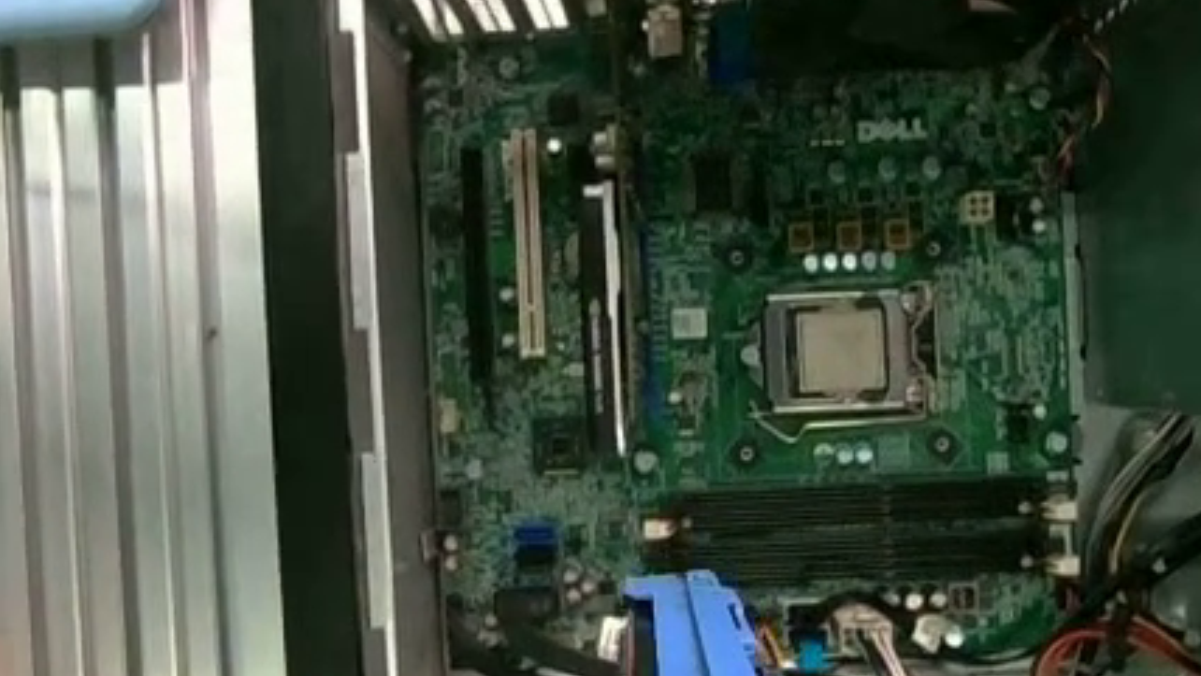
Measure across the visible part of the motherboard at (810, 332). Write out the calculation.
Physical size ~ 24.5 cm
Edge pixels: (429, 336), (1064, 330)
Size in the image = sqrt((1064 - 429)**2 + (336 - 330)**2) = 635 px
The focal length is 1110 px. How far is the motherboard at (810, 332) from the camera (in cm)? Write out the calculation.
Depth = focal length * physical size / size in the image = 1110 * 24.5 / 635 = 42.8 cm
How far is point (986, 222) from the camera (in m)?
0.427
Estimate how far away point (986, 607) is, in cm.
42.8
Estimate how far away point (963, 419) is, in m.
0.428
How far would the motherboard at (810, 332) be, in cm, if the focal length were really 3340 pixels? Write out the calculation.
Depth = focal length * physical size / size in the image = 3340 * 24.5 / 635 = 128.9 cm
